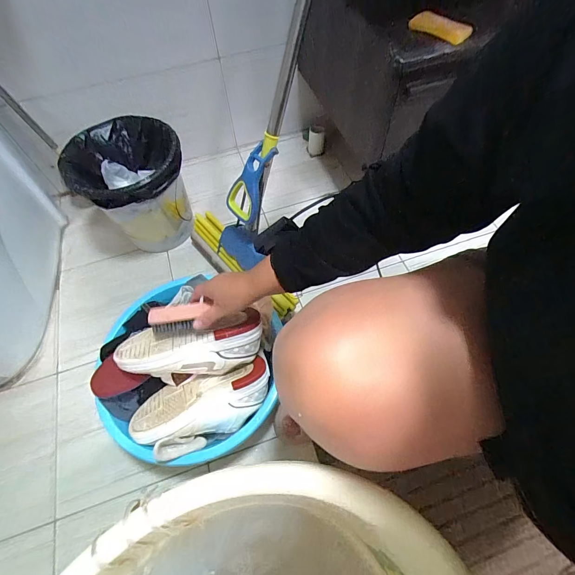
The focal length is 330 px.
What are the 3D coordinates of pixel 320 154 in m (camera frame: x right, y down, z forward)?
(0.108, -0.433, 1.070)

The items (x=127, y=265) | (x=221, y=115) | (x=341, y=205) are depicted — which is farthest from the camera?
(x=221, y=115)

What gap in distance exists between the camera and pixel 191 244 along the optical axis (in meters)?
0.92

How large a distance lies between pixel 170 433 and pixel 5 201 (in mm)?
672

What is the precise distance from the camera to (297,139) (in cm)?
111.9

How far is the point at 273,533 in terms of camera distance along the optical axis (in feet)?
1.44

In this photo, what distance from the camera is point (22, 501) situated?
63.8cm

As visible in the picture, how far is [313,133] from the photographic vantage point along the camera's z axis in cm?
102.5

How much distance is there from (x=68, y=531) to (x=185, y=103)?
113.0cm

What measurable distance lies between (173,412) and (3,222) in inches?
24.30

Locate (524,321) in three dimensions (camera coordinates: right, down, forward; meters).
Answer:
(0.236, 0.034, 0.327)

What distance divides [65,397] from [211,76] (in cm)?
92.4

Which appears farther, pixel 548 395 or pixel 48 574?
pixel 48 574

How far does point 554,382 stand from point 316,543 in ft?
1.14

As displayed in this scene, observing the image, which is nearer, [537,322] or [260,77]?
[537,322]

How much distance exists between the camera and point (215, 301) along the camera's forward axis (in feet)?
1.73

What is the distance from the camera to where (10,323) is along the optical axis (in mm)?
773

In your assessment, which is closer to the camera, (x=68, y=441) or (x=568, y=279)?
(x=568, y=279)

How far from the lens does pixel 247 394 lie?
598 mm

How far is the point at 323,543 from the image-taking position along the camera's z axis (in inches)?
16.95

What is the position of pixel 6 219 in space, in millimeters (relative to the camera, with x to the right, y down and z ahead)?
(-652, -158, 763)

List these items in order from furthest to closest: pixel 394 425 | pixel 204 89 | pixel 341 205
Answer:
pixel 204 89
pixel 341 205
pixel 394 425

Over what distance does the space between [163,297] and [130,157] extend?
15.74 inches
